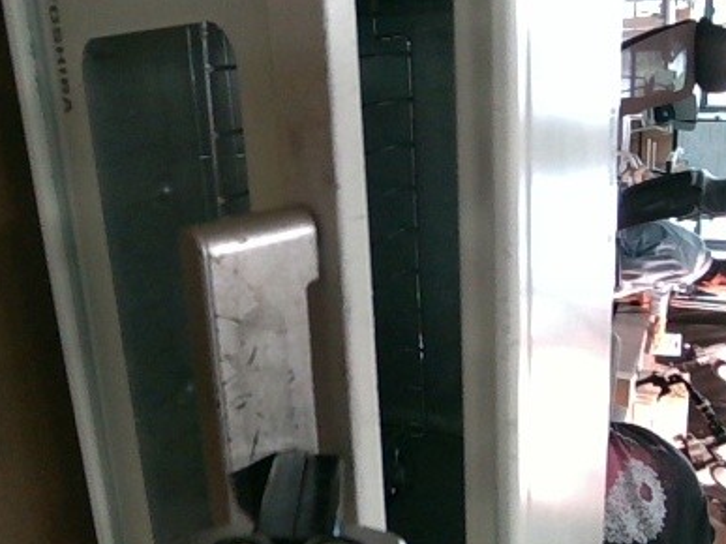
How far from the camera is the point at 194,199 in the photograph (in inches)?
10.44

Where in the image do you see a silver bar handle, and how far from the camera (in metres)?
[256, 347], 0.148 metres

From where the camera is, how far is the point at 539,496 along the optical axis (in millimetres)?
235

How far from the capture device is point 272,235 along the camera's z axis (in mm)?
150

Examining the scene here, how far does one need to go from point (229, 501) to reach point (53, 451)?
20.8 centimetres

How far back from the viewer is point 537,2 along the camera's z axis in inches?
7.46

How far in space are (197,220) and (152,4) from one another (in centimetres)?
8.7

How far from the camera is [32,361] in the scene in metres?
0.306

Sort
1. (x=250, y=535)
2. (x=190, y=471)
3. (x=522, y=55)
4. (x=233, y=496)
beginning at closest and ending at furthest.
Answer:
1. (x=250, y=535)
2. (x=233, y=496)
3. (x=522, y=55)
4. (x=190, y=471)

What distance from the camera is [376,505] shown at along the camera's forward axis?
0.174 m

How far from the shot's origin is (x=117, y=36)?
0.241 metres

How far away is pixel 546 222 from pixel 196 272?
0.119 meters

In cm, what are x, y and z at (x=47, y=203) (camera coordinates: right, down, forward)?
(-11.5, -2.5, 26.1)

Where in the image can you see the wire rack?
(409, 235)

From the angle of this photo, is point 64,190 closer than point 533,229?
No

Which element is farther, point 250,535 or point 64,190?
point 64,190

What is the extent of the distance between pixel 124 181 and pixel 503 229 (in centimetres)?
14.2

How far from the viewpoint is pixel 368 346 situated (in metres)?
0.167

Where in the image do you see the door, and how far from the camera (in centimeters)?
(156, 214), 26.5 centimeters

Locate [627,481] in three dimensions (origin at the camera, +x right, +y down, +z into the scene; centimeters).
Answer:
(59.9, 47.3, 165.9)
